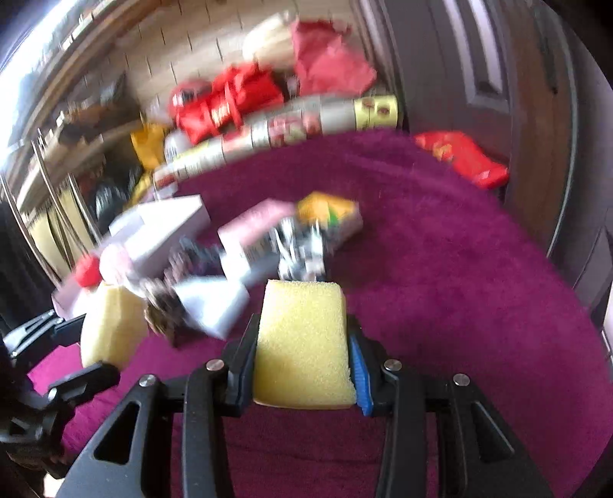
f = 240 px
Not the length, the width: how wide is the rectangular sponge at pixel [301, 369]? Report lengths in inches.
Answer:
about 1.5 inches
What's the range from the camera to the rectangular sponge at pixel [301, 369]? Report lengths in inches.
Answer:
about 3.4 inches
